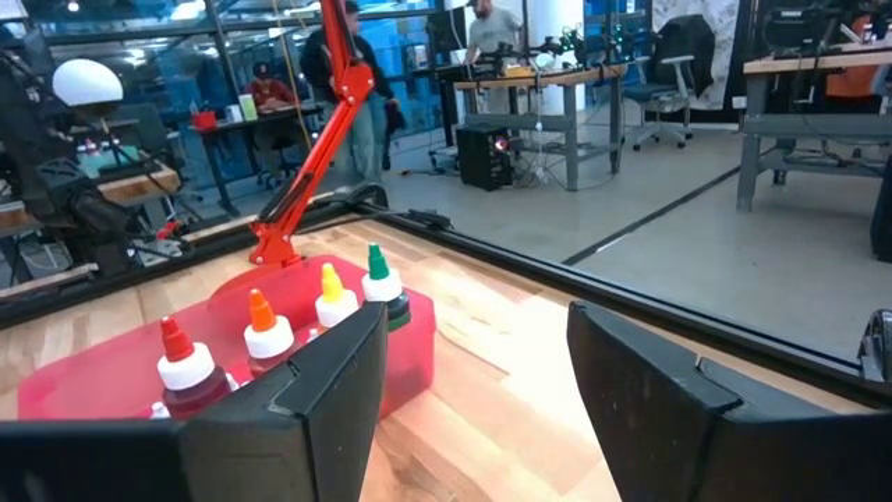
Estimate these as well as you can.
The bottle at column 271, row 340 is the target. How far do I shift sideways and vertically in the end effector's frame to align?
11.6 cm to the left and 9.1 cm down
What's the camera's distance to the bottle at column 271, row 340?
approximately 27.4 cm
